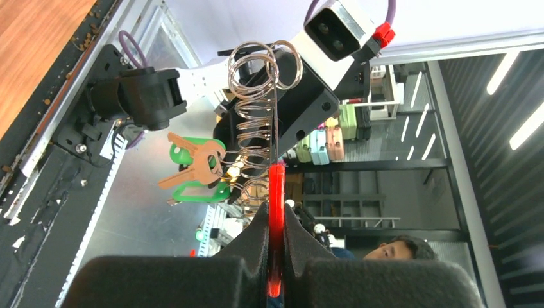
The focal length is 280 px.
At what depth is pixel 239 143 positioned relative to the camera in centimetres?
19.9

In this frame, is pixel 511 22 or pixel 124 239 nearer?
pixel 124 239

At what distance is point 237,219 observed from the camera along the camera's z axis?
0.935 m

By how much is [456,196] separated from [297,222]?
401.2cm

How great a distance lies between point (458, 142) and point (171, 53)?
3910 mm

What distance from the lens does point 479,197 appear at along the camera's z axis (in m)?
3.255

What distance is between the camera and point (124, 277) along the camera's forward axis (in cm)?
3.2

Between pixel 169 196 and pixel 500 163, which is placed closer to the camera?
pixel 169 196

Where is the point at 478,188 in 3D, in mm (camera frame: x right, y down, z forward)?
(2416, 379, 3285)

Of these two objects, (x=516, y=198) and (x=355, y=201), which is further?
(x=355, y=201)

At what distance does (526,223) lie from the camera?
2587 millimetres

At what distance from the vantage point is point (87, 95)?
41.2 centimetres

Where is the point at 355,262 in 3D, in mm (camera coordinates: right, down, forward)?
(10, 13, 34)

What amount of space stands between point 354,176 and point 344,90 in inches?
164.52

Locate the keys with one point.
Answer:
(196, 168)

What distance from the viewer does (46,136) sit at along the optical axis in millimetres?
364

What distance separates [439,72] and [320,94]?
449.6 cm

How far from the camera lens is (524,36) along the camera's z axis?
620 mm
